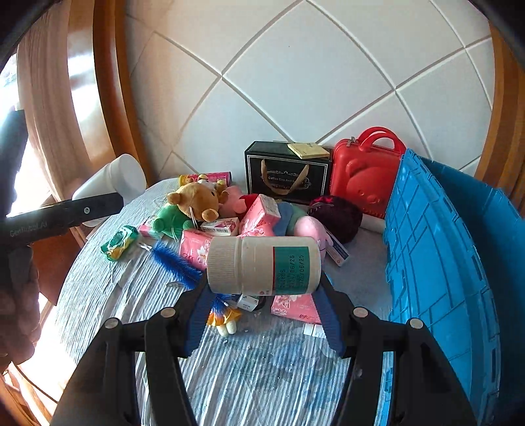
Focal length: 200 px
the teal label seen at (290, 261) depth from viewpoint ... 10 cm.
the smaller pill bottle seen at (248, 265) observed depth ... 10 cm.
direct distance the smaller pill bottle seen at (248, 265)–the teal label seen at (290, 261) ... 2 cm.
the teal label seen at (290, 261)_width ... 2 cm.
required jaw opening for the smaller pill bottle seen at (248, 265) ... 3 cm.
